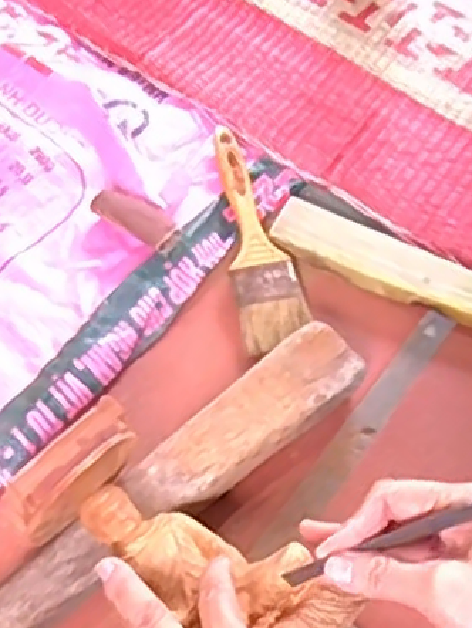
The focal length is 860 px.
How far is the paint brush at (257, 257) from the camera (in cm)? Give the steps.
Edges: (223, 127), (277, 345)
True size parallel to the image plane ≈ 16.1 cm
Size in pixels = √((277 − 223)² + (345 − 127)²) = 225 px
Depth = focal length × true size / size in pixels = 860 × 16.1 / 225 = 61.5 cm
